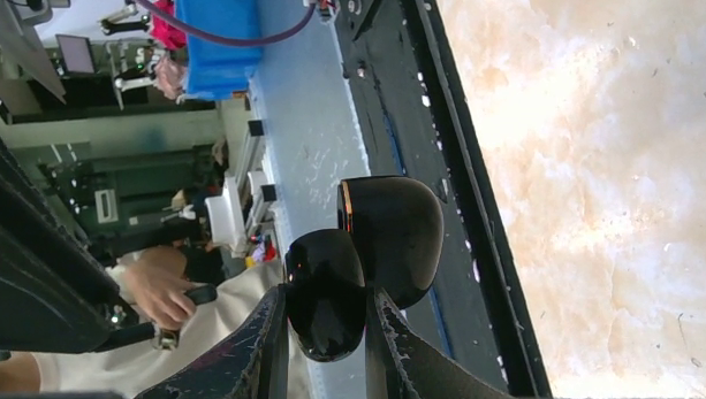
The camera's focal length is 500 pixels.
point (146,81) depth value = 327.8cm
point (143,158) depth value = 523.6cm
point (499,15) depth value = 27.9cm
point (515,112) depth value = 27.6cm
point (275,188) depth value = 83.7cm
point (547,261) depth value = 26.6cm
